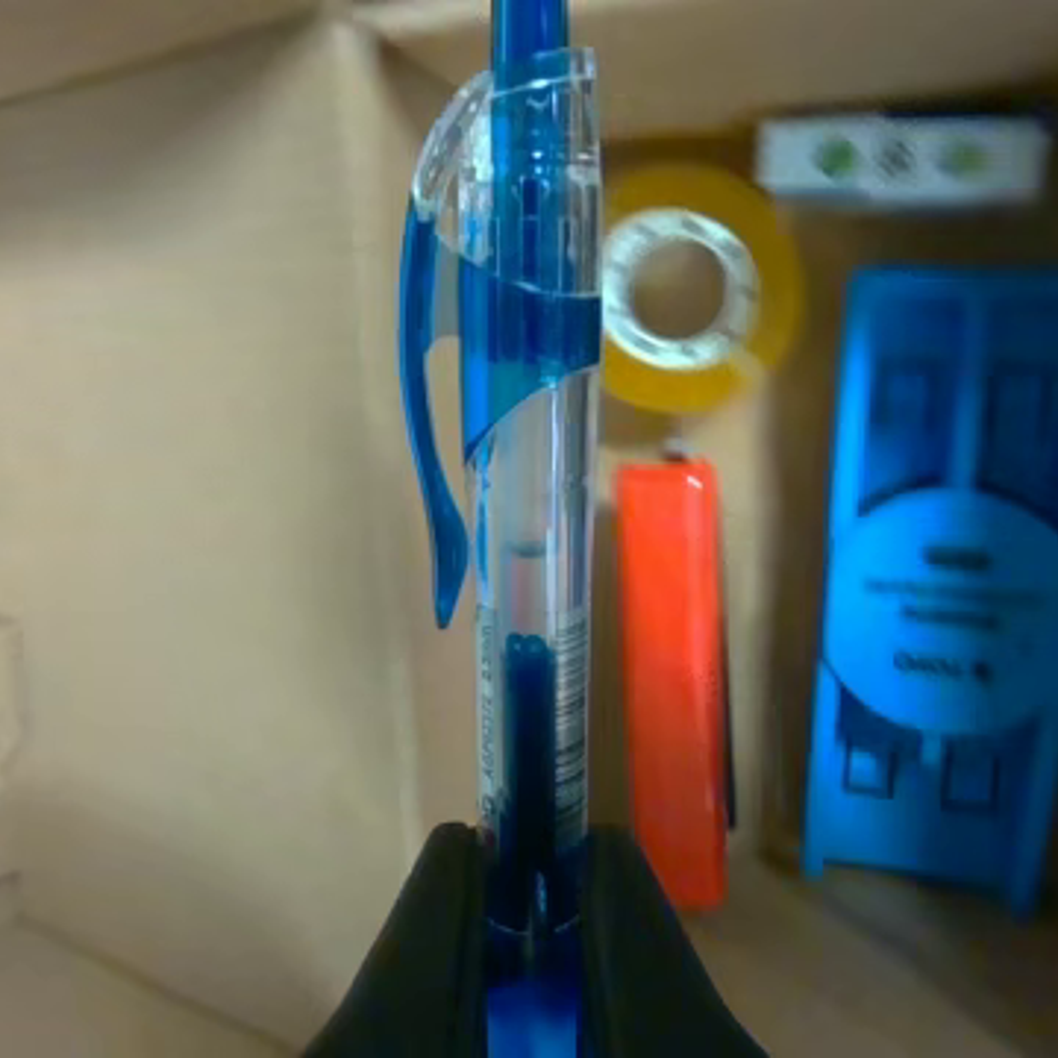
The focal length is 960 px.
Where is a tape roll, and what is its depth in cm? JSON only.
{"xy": [674, 204], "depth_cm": 20.8}
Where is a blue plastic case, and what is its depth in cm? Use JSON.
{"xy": [983, 365], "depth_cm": 19.7}
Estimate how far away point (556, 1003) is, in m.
0.08
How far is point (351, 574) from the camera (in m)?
0.16
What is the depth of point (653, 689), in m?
0.21
